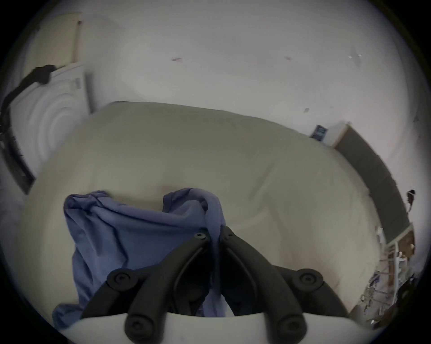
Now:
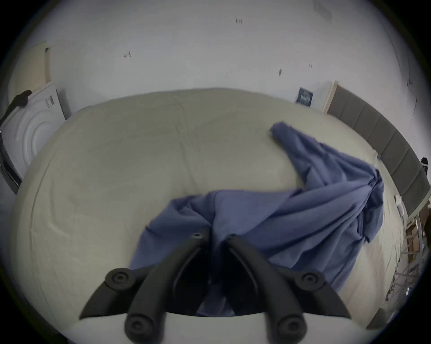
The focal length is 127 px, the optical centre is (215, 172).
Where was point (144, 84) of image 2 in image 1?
[184, 94]
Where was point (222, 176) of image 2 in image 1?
[286, 222]
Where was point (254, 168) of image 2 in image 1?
[299, 216]
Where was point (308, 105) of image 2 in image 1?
[320, 140]
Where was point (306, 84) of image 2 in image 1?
[324, 122]
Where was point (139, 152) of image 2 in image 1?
[235, 200]
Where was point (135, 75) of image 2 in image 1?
[176, 81]
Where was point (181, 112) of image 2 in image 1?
[245, 155]
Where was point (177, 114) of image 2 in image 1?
[243, 157]
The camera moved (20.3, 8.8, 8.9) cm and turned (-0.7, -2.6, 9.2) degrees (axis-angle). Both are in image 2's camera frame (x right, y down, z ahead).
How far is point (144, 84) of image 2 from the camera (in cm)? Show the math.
Same point in image 1: (184, 94)
Lens distortion: too large to triangulate
Estimated depth ≈ 57.4 cm
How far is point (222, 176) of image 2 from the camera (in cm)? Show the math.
Same point in image 1: (286, 222)
Lens distortion: too large to triangulate
Estimated depth ≈ 18.1 cm
